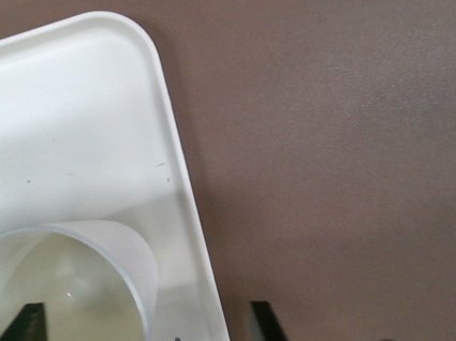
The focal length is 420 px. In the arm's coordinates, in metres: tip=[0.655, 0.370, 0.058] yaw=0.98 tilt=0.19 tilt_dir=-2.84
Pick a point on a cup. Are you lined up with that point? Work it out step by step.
Cup: at (91, 269)
Where the gripper would land: (146, 314)
Error right in the image ≈ -0.042 m
Error up in the image ≈ 0.005 m
Image right, in the arm's axes = (cos(yaw), sin(yaw)) = (cos(0.98), sin(0.98)) = (0.557, 0.830)
Image up, in the arm's axes = (-sin(yaw), cos(yaw)) = (-0.830, 0.557)
Move = error right × image right + error up × image up = -0.042 × (0.557, 0.830) + 0.005 × (-0.830, 0.557) = (-0.028, -0.032) m
Target = tip + move = (0.655, 0.370) + (-0.028, -0.032) = (0.627, 0.338) m
Length of the move = √((-0.028)² + (-0.032)²) = 0.043 m
Lined up (within 0.02 m)? 0.043 ≥ 0.02, so no
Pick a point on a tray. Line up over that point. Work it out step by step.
Tray: at (41, 124)
Where the gripper would land: (146, 314)
Error right in the image ≈ -0.070 m
Error up in the image ≈ 0.083 m
Image right, in the arm's axes = (cos(yaw), sin(yaw)) = (cos(0.98), sin(0.98)) = (0.557, 0.830)
Image up, in the arm's axes = (-sin(yaw), cos(yaw)) = (-0.830, 0.557)
Move = error right × image right + error up × image up = -0.070 × (0.557, 0.830) + 0.083 × (-0.830, 0.557) = (-0.108, -0.012) m
Target = tip + move = (0.655, 0.370) + (-0.108, -0.012) = (0.547, 0.358) m
Length of the move = √((-0.108)² + (-0.012)²) = 0.109 m
Lined up to begin with (within 0.02 m)? 0.109 ≥ 0.02, so no
